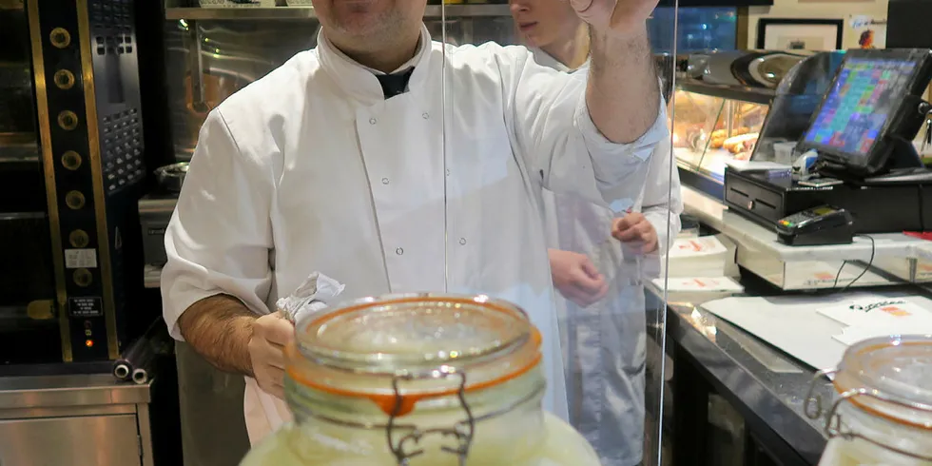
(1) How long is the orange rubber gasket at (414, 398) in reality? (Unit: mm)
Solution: 113 millimeters
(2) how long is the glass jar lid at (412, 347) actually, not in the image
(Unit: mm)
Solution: 117 millimeters
